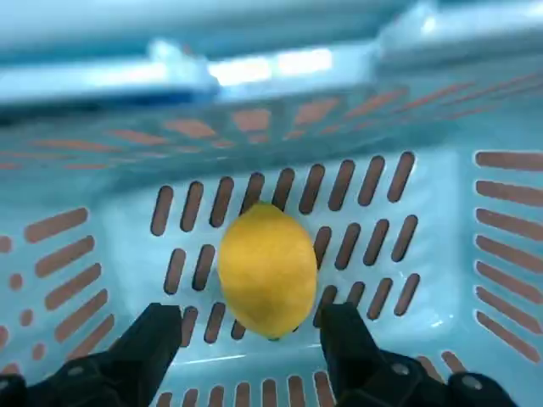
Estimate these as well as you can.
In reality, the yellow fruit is seven centimetres wide.
